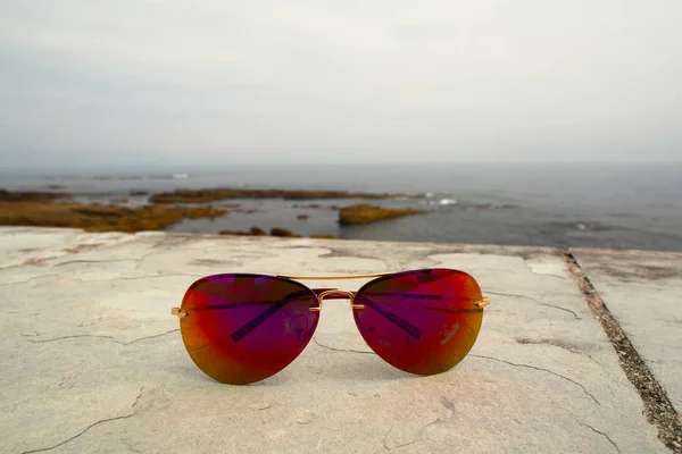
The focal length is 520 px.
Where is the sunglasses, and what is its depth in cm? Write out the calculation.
Position in the image: (292, 309)
Opposite edges: (181, 327), (481, 313)
Size in pixels = sqrt((481 - 181)^2 + (327 - 313)^2) = 300 px
Real size: about 13.6 cm
Distance = focal length * real size / size in pixels = 520 * 13.6 / 300 = 23.6 cm
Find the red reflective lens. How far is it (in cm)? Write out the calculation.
Position in the image: (421, 318)
Opposite edges: (355, 319), (482, 317)
Size in pixels = sqrt((482 - 355)^2 + (319 - 317)^2) = 127 px
Real size: about 5.8 cm
Distance = focal length * real size / size in pixels = 520 * 5.8 / 127 = 23.7 cm
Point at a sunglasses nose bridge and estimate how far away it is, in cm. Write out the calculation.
Position in the image: (335, 296)
Opposite edges: (317, 299), (363, 304)
Size in pixels = sqrt((363 - 317)^2 + (304 - 299)^2) = 46 px
Real size: about 2.1 cm
Distance = focal length * real size / size in pixels = 520 * 2.1 / 46 = 23.7 cm
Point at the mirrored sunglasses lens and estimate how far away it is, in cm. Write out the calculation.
Position in the image: (247, 325)
Opposite edges: (182, 334), (318, 316)
Size in pixels = sqrt((318 - 182)^2 + (334 - 316)^2) = 137 px
Real size: about 6.1 cm
Distance = focal length * real size / size in pixels = 520 * 6.1 / 137 = 23.2 cm
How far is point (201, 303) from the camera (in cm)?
22.8
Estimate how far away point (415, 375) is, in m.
0.24
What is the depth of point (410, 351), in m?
0.23
